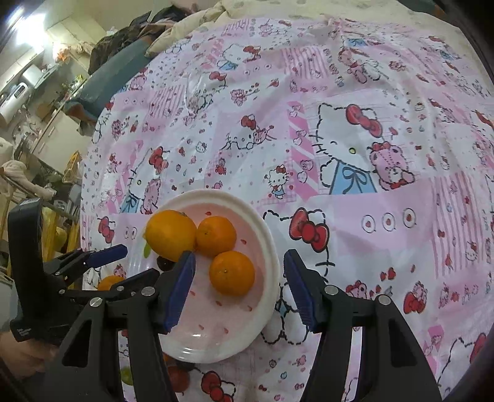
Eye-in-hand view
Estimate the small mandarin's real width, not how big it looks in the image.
4.4 centimetres
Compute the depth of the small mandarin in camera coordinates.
16.4 centimetres
